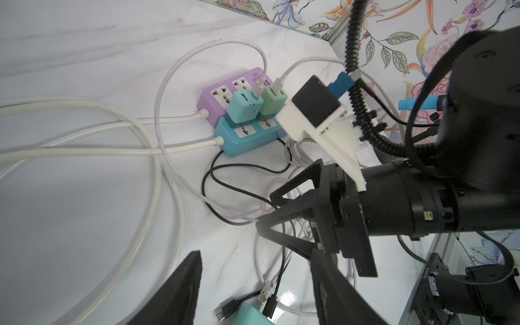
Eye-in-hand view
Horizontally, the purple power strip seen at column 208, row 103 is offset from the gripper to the left.
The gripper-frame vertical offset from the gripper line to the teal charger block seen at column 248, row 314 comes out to 12.7 cm down.
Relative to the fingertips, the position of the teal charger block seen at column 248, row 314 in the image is lower.
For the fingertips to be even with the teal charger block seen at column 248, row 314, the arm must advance 3.5 cm.
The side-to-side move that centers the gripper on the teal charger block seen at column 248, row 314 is 0.9 cm to the left.
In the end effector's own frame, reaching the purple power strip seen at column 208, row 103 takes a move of 7.1 cm to the left, 3.6 cm up and 20.7 cm forward.
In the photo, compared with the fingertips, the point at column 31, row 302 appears lower.
